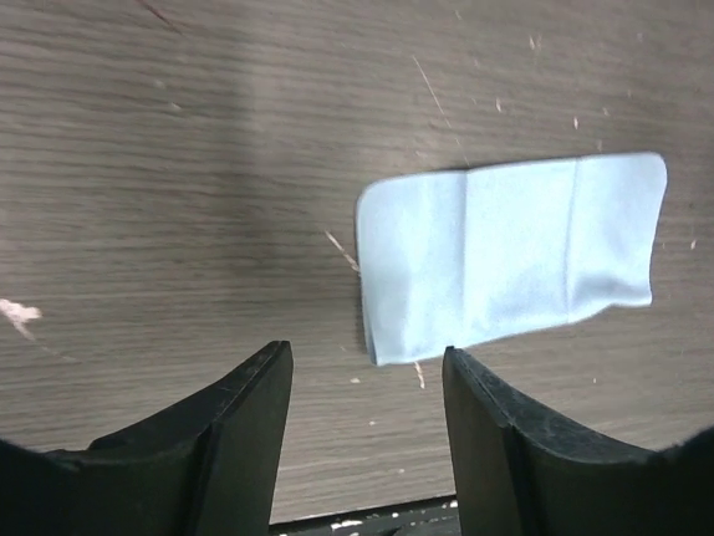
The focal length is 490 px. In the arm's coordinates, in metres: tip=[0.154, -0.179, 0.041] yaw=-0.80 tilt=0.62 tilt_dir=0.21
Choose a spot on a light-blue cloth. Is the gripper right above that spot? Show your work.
Light-blue cloth: at (498, 251)
Where the gripper would land: (335, 317)
Gap right in the picture ≈ 0.065 m
Gap up in the picture ≈ 0.021 m
Picture right, in the arm's axes = (cos(yaw), sin(yaw)) = (cos(-0.80), sin(-0.80)) = (0.697, -0.717)
Picture up, in the arm's axes = (-sin(yaw), cos(yaw)) = (0.717, 0.697)
Move = gap right · picture right + gap up · picture up = 0.065 · (0.697, -0.717) + 0.021 · (0.717, 0.697) = (0.060, -0.032) m
Goal = tip + move = (0.154, -0.179) + (0.060, -0.032) = (0.214, -0.211) m
Length of the move = √(0.060² + (-0.032)²) = 0.068 m
Lined up (within 0.02 m)? 0.068 ≥ 0.02, so no
